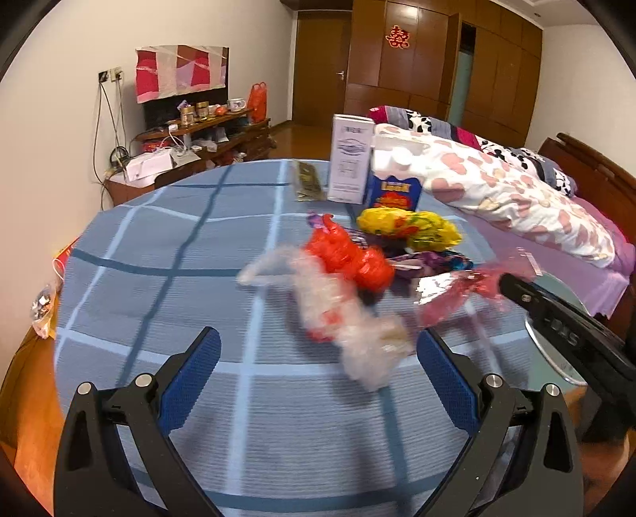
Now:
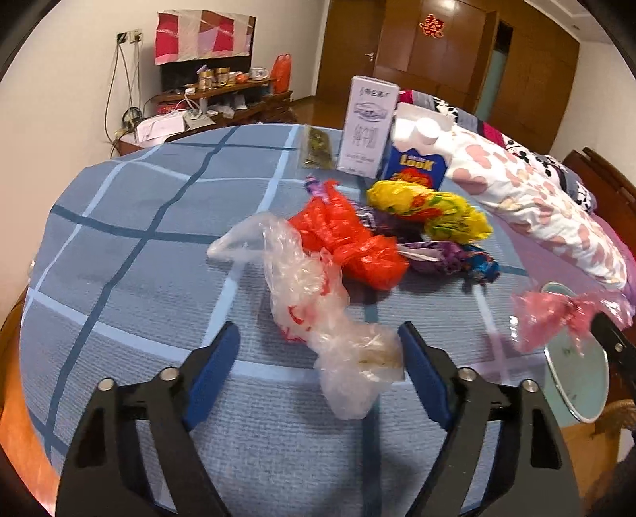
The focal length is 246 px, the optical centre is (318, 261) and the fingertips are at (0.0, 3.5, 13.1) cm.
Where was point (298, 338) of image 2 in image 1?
[329, 337]
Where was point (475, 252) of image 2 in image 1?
[452, 256]
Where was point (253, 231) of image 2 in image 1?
[277, 261]
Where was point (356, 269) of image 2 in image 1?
[359, 280]
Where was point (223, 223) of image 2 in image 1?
[240, 257]
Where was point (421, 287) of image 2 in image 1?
[410, 290]
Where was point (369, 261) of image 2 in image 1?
[366, 273]
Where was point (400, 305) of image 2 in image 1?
[396, 305]
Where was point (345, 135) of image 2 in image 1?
[332, 168]
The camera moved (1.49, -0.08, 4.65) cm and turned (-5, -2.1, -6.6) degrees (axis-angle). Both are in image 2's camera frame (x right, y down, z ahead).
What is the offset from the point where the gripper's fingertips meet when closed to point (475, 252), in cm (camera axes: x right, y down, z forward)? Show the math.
In image 1: (452, 256)
Lens distortion: too large to triangulate
Estimated depth ~ 18.4 cm
Right of the camera ~ 13.8 cm
Down from the camera ~ -0.8 cm
Offset = (right, down, depth) - fingertips = (13.8, -0.8, 18.4) - (0.0, 3.5, 13.1) = (13.8, -4.3, 5.3) cm
Is that point where the fingertips would close? no
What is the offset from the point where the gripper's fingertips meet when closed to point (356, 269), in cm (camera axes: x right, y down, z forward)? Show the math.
In image 1: (359, 280)
Lens distortion: too large to triangulate
Estimated depth ~ 16.0 cm
Right of the camera = (x - centre x) * depth / focal length = (356 - 318) * 16.0 / 246 = 2.5 cm
Down from the camera = (y - centre y) * depth / focal length = (269 - 261) * 16.0 / 246 = 0.5 cm
Offset = (right, down, depth) - fingertips = (2.5, 0.5, 16.0) - (0.0, 3.5, 13.1) = (2.5, -3.0, 2.9) cm
Is that point where the fingertips would close? no
